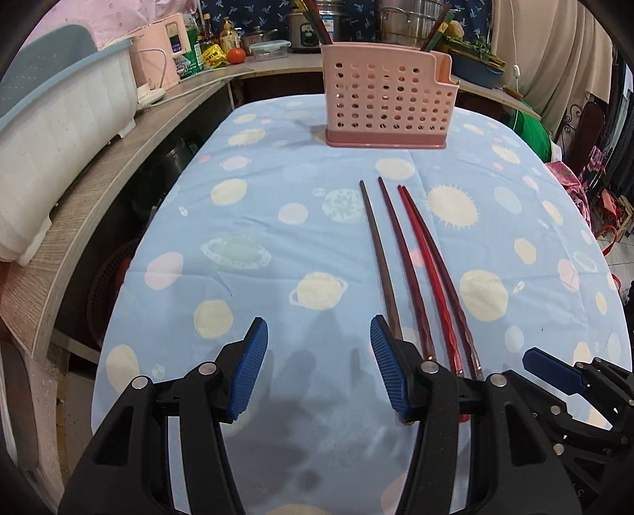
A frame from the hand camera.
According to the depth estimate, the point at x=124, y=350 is 16.0 cm from the camera.
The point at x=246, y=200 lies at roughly 25.7 cm from the camera.
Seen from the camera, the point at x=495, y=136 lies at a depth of 35.7 cm.
